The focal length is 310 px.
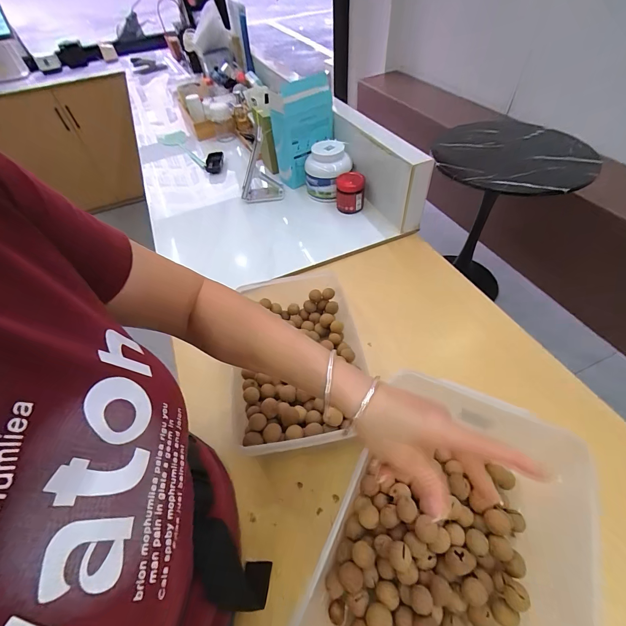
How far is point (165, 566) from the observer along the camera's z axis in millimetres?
178

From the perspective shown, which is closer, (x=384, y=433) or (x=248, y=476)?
(x=384, y=433)

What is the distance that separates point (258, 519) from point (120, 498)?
295 millimetres

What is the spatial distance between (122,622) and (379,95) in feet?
8.723

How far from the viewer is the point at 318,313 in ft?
1.883

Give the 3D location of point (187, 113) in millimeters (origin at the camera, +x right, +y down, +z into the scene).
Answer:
(-445, -707, 1100)

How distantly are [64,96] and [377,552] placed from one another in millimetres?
2389

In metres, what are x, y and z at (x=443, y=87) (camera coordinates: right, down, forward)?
(0.905, -1.572, 2.157)

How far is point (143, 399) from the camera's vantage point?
0.665ft

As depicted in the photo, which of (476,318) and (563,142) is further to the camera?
(563,142)

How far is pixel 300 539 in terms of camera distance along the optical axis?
0.392 meters

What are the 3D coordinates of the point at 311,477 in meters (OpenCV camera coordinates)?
(-0.001, 0.229, 0.430)

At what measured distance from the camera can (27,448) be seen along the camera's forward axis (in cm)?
14.5

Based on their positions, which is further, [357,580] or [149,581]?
[357,580]

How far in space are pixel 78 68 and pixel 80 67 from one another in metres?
0.038

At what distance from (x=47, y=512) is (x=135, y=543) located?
1.90 inches

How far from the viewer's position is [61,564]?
13.9 centimetres

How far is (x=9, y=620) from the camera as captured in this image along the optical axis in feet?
0.393

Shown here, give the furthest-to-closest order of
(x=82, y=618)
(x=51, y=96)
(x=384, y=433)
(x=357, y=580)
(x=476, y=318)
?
1. (x=51, y=96)
2. (x=476, y=318)
3. (x=357, y=580)
4. (x=384, y=433)
5. (x=82, y=618)

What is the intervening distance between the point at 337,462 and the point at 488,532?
0.189 metres

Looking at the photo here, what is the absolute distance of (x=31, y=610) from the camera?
12.5 centimetres

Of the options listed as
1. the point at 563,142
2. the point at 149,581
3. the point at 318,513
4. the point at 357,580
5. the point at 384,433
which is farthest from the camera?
the point at 563,142

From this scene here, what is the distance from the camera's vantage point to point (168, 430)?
0.697 ft
